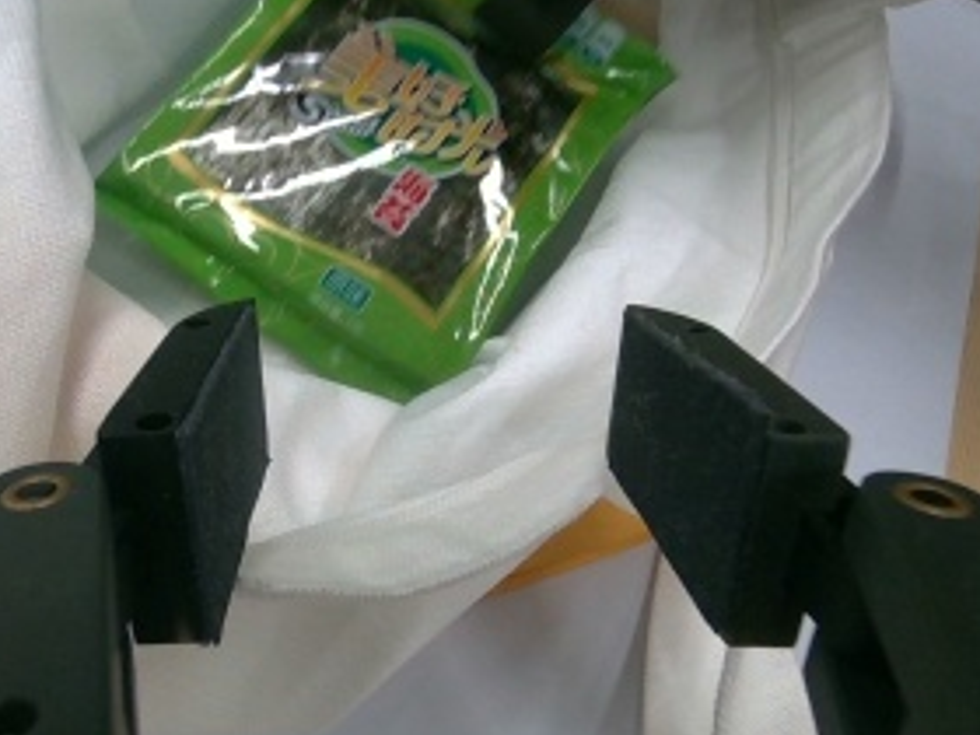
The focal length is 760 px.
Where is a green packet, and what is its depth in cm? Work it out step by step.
Location: (348, 180)
Endpoints: (239, 28), (537, 248)
Size in pixels = √((537 − 239)² + (248 − 28)²) = 370 px
Actual size ≈ 10.4 cm
Distance = focal length × actual size / size in pixels = 760 × 10.4 / 370 = 21.4 cm
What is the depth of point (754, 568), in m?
0.082
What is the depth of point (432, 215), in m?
0.208
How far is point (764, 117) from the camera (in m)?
0.216
